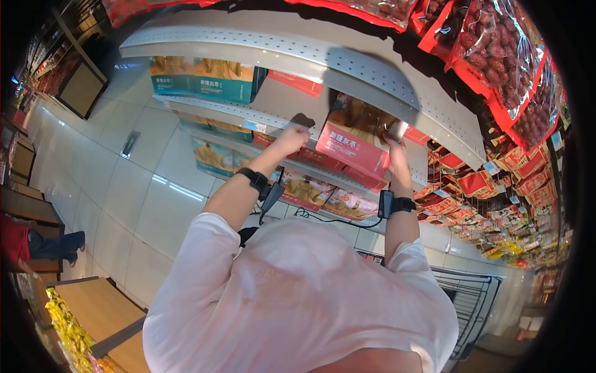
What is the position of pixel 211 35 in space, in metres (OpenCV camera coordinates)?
(-0.176, -0.341, 0.320)

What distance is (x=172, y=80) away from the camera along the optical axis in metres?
0.557

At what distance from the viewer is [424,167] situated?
63.0 cm

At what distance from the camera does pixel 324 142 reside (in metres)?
0.534

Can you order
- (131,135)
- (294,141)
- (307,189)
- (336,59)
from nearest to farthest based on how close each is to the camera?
(336,59) → (294,141) → (307,189) → (131,135)

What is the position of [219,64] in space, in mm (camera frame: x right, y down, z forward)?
(-219, -380, 504)

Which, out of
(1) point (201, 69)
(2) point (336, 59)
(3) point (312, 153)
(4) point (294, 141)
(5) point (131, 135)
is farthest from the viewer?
(5) point (131, 135)

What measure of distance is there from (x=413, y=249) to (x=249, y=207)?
1.240ft

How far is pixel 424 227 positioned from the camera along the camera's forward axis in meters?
1.736

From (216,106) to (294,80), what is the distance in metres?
0.304

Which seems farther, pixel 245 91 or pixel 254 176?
pixel 245 91

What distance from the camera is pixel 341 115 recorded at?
50.3 centimetres

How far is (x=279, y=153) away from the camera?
1.407ft

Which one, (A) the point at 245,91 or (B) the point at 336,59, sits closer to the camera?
(B) the point at 336,59

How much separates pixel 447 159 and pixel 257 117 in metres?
0.734

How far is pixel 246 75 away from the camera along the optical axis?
0.528 metres

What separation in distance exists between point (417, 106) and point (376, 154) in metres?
0.202

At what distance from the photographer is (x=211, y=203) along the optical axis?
1.108 ft

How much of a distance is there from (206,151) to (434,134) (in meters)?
1.212

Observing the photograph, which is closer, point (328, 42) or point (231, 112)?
point (328, 42)

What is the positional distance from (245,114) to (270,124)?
0.098 metres

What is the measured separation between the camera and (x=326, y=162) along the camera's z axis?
89.2cm

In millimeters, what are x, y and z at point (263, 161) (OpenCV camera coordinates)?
(-50, -46, 403)
